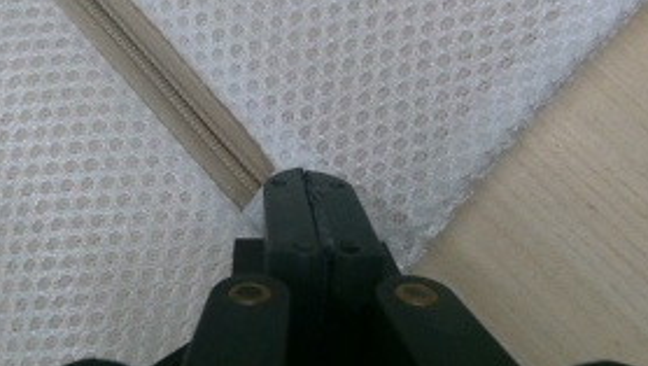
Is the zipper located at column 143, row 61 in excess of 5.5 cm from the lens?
Yes

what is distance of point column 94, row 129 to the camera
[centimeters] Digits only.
11.3

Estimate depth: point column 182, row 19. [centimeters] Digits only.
11.6

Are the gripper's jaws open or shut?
Shut

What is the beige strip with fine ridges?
A zipper

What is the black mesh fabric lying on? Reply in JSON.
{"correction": "the mesh fabric is white, not black", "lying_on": "light wood-grain surface"}

